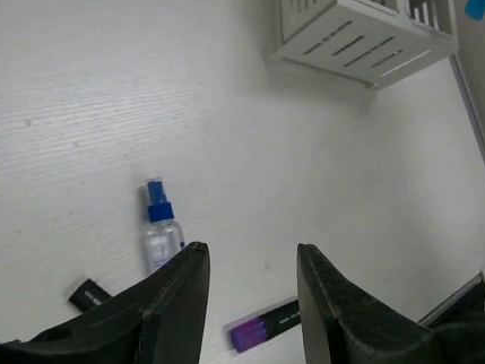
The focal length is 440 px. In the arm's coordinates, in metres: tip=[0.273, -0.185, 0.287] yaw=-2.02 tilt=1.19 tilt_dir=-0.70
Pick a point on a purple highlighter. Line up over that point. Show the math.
Purple highlighter: pixel (271, 323)
Spot straight below the gripper: (93, 283)
Gap right in the image: about 0.177 m
Gap up in the image: about -0.037 m
Image right, in the arm's axes = (cos(yaw), sin(yaw)) = (cos(-2.02), sin(-2.02)) = (-0.434, -0.901)
Image up, in the arm's axes = (-sin(yaw), cos(yaw)) = (0.901, -0.434)
Move = gap right * image right + gap up * image up = 0.177 * (-0.434, -0.901) + (-0.037) * (0.901, -0.434) = (-0.110, -0.143) m
Target = tip + move = (0.273, -0.185) + (-0.110, -0.143) = (0.163, -0.328) m
Distance to move = sqrt((-0.110)^2 + (-0.143)^2) = 0.180 m
Already lined up (within 0.02 m)? 0.180 >= 0.02, so no
